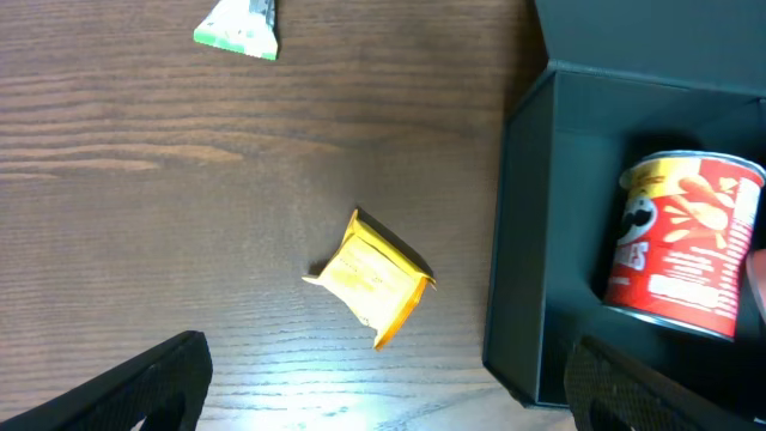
The lateral offset of the red can at (692,187) from the gripper fingertips is 18.3 centimeters right.
Measured at the fingertips, my distance to the small yellow foil packet at (371,275) is 15.6 centimeters.
For the fingertips to be even with the red can at (692,187), the arm must advance 14.3 centimeters.
